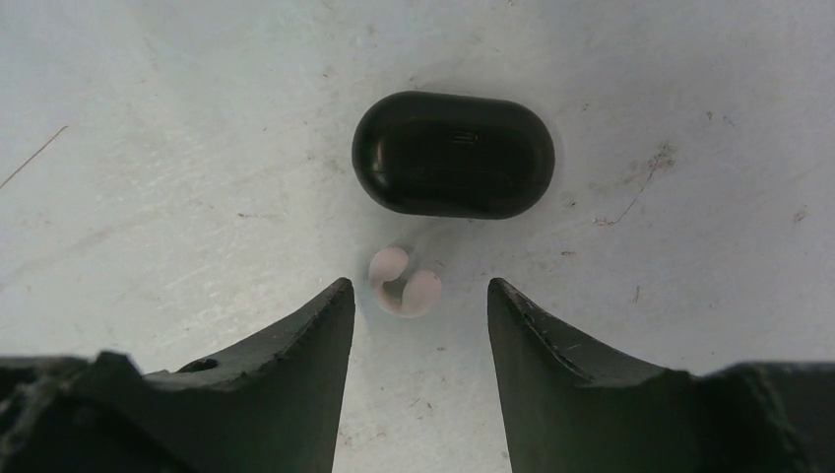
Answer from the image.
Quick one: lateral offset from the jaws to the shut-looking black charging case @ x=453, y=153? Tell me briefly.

1.1 cm right.

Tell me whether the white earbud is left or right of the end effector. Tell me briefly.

Looks like left.

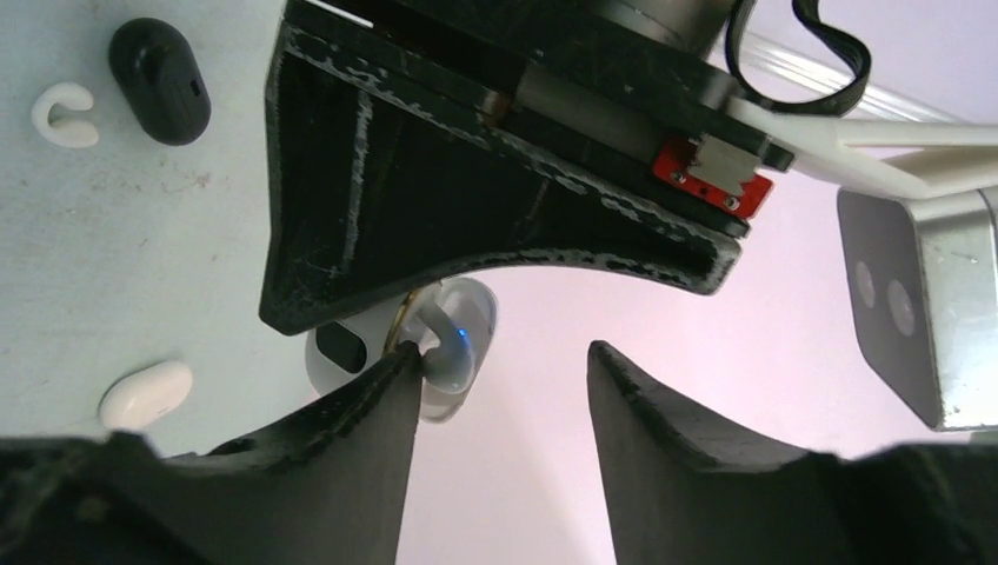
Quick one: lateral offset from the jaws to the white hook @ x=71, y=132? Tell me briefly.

19.0 cm left.

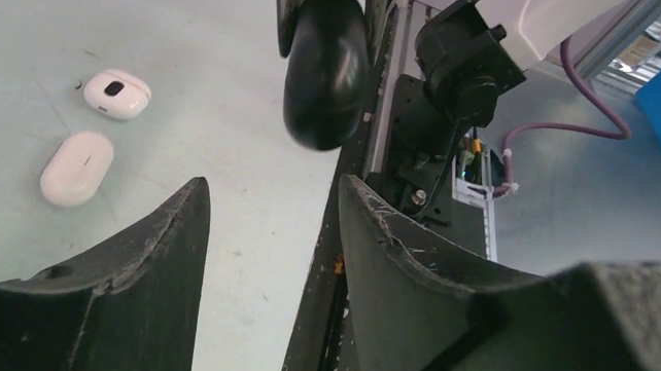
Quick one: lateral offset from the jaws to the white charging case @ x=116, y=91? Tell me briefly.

13.8 cm left.

